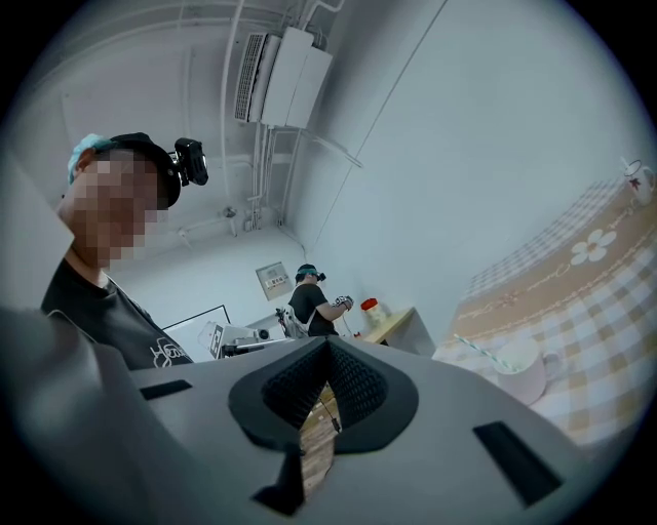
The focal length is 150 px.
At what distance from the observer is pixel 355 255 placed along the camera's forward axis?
1.440 m

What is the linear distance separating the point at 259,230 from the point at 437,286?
2.112m

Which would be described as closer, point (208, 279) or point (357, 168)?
point (357, 168)

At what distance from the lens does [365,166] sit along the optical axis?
1.068 meters

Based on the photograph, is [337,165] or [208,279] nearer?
[337,165]

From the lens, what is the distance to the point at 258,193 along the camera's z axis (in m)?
1.631

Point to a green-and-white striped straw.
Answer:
(478, 349)

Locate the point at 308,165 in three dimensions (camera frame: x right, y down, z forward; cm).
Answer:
(-22.3, -102.7, 150.3)

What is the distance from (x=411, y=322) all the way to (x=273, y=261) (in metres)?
1.621

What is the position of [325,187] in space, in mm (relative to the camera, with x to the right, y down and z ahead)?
(-33, -726, 1434)

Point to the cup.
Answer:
[526, 370]

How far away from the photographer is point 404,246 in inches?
41.60

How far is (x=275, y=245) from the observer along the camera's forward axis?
77.09 inches

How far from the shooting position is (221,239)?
1.820 meters

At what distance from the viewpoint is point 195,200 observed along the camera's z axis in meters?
1.308

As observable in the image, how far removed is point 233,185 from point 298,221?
89.1 centimetres

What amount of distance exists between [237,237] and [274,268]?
69.7cm

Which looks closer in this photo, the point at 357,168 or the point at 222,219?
the point at 357,168

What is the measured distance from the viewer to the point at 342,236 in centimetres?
148.4
